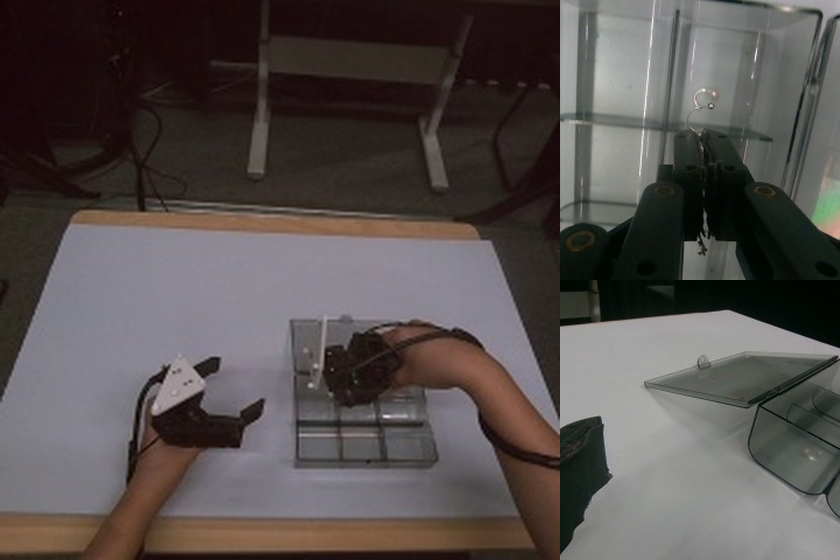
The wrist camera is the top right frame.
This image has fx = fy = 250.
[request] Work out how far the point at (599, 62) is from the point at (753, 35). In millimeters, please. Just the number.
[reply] 92
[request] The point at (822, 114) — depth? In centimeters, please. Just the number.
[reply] 17.1
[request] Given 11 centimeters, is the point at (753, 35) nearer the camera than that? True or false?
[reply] False.
